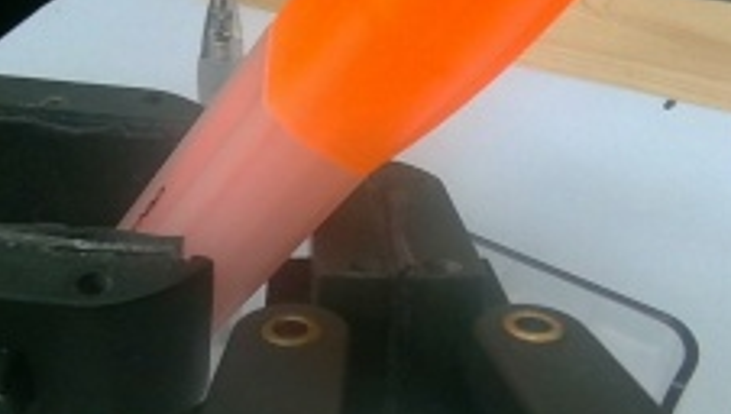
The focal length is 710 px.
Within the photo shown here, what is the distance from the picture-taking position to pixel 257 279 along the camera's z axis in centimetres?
8.0

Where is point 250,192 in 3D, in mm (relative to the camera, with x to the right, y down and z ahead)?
(-12, -1, 72)

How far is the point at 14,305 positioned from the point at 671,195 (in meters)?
0.255

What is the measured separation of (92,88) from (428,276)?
50mm

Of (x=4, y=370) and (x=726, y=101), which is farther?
(x=726, y=101)

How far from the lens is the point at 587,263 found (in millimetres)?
256

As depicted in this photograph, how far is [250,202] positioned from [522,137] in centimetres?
24.4

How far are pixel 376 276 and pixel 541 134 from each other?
24.7 centimetres

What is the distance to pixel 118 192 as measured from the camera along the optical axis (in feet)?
0.287

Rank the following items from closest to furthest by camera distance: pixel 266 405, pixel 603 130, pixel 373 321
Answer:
pixel 266 405
pixel 373 321
pixel 603 130

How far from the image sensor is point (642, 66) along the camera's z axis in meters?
0.348

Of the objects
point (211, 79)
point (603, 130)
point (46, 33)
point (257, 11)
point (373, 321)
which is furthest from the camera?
point (46, 33)

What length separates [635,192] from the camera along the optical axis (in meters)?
0.273

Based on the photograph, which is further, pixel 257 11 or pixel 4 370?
pixel 257 11

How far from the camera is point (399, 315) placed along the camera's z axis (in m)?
0.068

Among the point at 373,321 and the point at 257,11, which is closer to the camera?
the point at 373,321

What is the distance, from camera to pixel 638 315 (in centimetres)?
23.9

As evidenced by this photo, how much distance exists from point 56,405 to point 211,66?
0.108 metres

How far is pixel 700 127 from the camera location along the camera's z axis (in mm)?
288

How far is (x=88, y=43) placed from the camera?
1.418ft

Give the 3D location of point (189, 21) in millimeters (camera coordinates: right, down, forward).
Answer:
(-107, -113, 423)

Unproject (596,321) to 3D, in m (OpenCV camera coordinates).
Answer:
(0.077, 0.039, 0.240)
